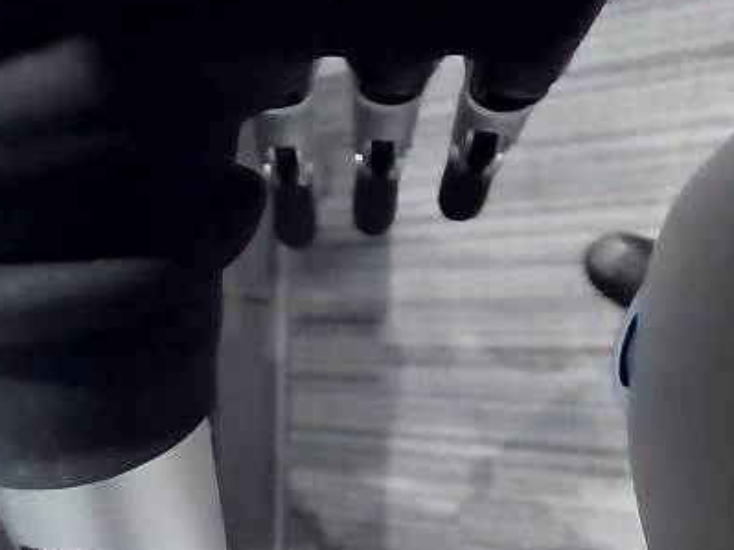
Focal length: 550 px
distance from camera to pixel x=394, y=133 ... 13.5 centimeters.
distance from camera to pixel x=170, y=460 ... 6.8 centimeters.
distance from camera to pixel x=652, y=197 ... 54.5 centimeters.
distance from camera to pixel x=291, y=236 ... 16.4 centimeters.
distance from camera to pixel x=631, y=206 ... 55.1 centimeters.
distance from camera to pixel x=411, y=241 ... 63.5 centimeters.
